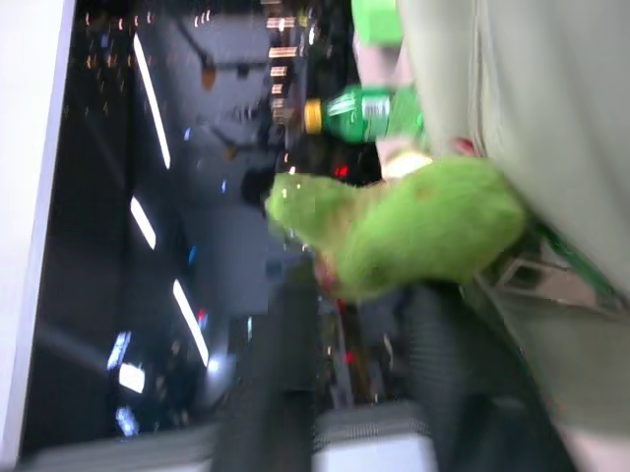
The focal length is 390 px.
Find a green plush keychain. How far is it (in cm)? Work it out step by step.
Pixel: (436, 225)
Edges: (302, 239), (525, 215)
Span in the image = sqrt((525 - 302)**2 + (239 - 215)**2) = 224 px
Real span ~ 5.0 cm
Distance from the camera = focal length * real span / span in the image = 390 * 5.0 / 224 = 8.7 cm
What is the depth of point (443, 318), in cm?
7.3
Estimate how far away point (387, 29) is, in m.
0.555
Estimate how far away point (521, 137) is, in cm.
7.9
